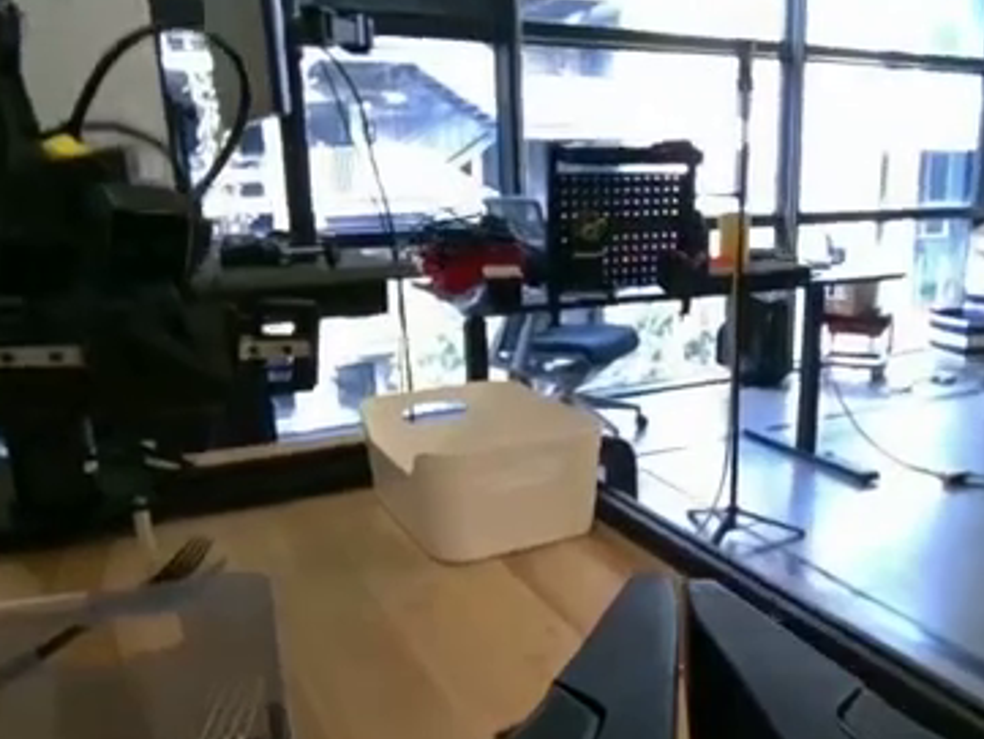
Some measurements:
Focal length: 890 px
Project the fingertip-to-dark fork at pixel (31,658) vector onto the approach axis: how long is it? Report lengths in centimetres. A rough figure will do.
=> 23
What's the left-right and up-down distance between where the gripper is pointing and the dark fork at pixel (31,658)? Report lengths in centimetres. A rough figure will do.
=> 26 to the left, then 16 down
